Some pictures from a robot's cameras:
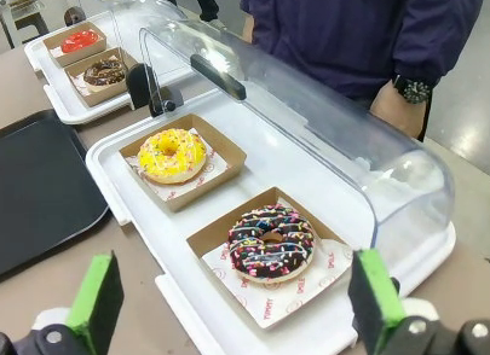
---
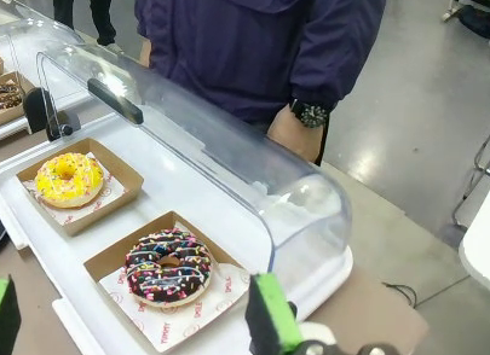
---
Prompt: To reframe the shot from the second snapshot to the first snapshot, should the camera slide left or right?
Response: left

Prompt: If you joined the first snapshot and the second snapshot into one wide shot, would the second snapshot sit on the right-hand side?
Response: yes

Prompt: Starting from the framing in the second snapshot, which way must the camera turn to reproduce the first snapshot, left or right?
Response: left

